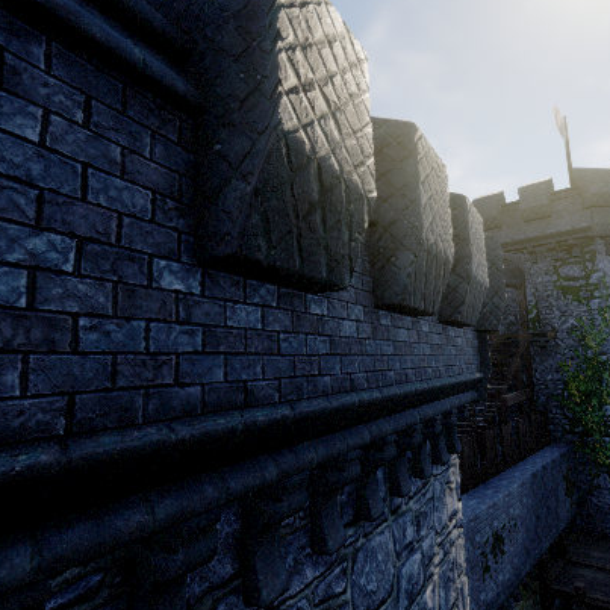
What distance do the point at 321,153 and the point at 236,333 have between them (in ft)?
3.72

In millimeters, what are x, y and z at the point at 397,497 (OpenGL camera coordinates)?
(1162, -2417, -6227)

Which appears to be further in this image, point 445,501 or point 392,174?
point 445,501

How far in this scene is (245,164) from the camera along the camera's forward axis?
2.38 meters

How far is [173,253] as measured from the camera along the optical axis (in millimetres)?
2365

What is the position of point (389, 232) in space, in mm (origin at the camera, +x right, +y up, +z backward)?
(820, 716, -4710)

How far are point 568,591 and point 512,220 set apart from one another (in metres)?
17.0

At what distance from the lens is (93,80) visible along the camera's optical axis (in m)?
2.02

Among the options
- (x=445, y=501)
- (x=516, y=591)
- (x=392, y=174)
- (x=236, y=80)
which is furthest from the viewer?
(x=516, y=591)

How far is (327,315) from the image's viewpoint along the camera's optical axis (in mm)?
3818

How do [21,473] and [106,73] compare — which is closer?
[21,473]

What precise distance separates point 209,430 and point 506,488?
16426 mm

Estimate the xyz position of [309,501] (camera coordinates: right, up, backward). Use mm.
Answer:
(36, -1711, -4287)

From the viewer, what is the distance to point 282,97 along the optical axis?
2.39m

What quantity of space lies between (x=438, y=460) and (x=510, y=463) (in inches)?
540

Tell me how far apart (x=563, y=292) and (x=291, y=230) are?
25462 millimetres

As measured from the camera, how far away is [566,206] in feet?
79.6

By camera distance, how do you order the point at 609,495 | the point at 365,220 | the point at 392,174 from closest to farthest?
the point at 365,220 < the point at 392,174 < the point at 609,495

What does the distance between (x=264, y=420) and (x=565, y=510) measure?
23.1 metres

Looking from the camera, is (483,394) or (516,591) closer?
(483,394)

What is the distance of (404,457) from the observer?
6.62 metres

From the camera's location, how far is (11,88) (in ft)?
5.59

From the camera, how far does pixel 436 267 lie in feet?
17.1
